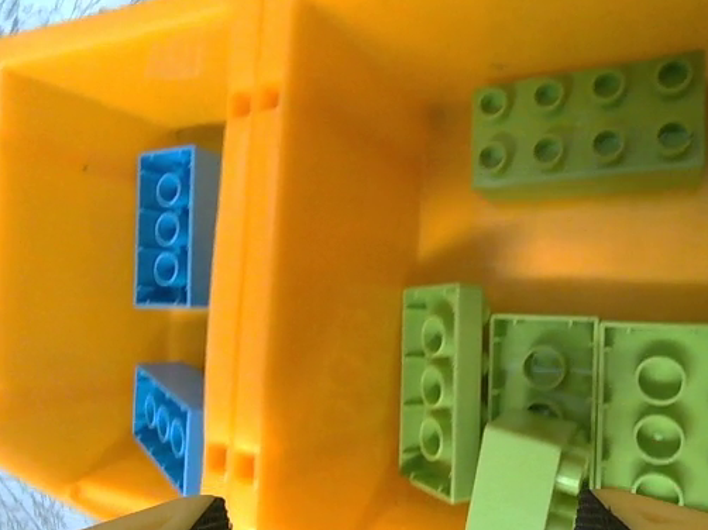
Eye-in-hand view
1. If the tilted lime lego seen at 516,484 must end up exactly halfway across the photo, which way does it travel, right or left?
left
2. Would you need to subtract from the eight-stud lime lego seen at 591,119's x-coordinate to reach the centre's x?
yes
